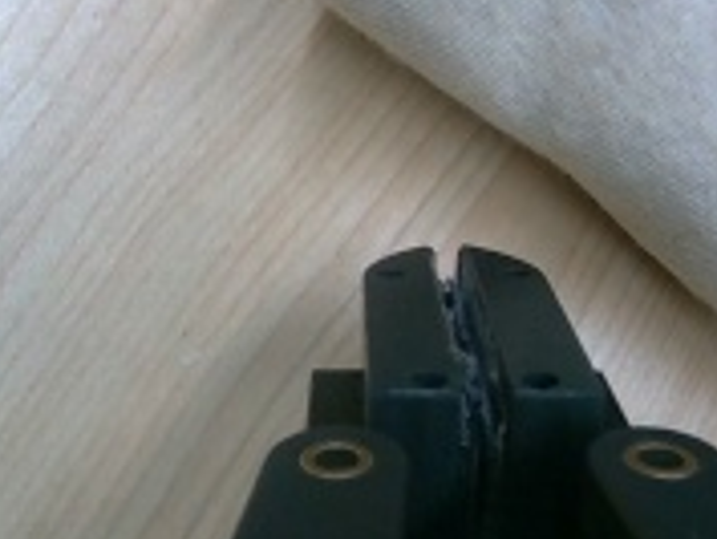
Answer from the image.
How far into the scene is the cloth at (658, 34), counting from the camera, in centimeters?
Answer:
11.4 cm
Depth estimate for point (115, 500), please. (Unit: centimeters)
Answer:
10.5 cm
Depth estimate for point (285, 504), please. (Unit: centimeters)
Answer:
6.6 cm
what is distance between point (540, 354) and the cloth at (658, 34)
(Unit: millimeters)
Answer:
54 mm
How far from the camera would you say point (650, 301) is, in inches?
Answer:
4.9 in
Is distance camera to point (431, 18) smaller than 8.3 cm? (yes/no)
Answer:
no
